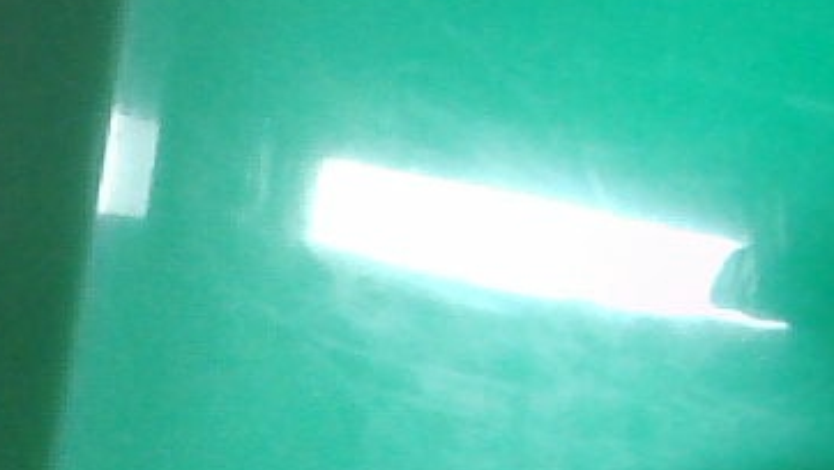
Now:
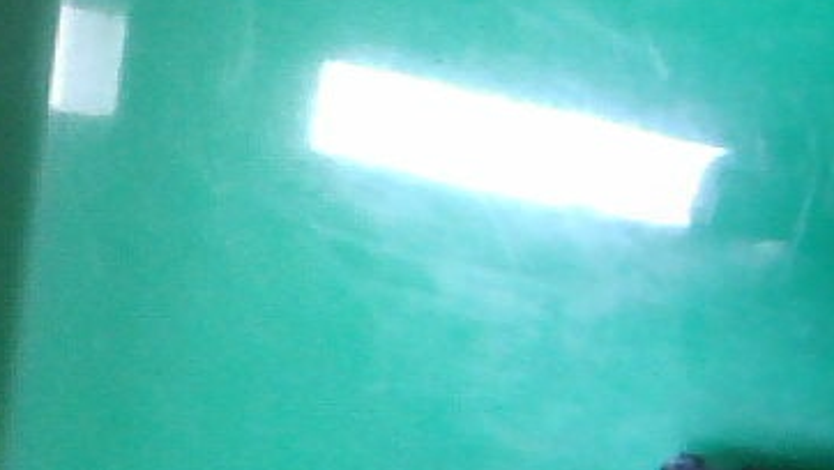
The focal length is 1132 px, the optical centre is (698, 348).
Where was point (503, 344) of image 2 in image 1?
[480, 435]
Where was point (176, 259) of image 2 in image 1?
[199, 362]
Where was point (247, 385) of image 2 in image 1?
out of view
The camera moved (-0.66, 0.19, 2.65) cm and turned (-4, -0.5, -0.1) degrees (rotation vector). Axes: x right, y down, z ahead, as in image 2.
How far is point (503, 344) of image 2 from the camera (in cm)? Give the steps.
Match in image 1: (480, 435)
Lens distortion: small
With the camera's turn undone = (480, 435) rotated by (4, 0.5, 0.1) degrees = (491, 355)
Parallax in x = 491 - 503 = -12 px
Pixels from centre = 491 - 698 = -207 px
Depth = (focal length · move right - pixels from centre · move ahead) / parallax = (1132 · (-0.66) - (-207) · 2.65) / (-12) = (-747.12 - (-548.55)) / (-12) = -198.57 / (-12) = 16.5 cm
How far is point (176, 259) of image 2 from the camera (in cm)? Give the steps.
Match in image 1: (199, 362)
Lens distortion: small
With the camera's turn undone = (199, 362) rotated by (4, 0.5, 0.1) degrees = (210, 282)
Parallax in x = 210 - 176 = 34 px
Pixels from centre = 210 - 698 = -488 px
Depth = (focal length · move right - pixels from centre · move ahead) / parallax = (1132 · (-0.66) - (-488) · 2.65) / 34 = (-747.12 - (-1293.2)) / 34 = 546.08 / 34 = 16.1 cm
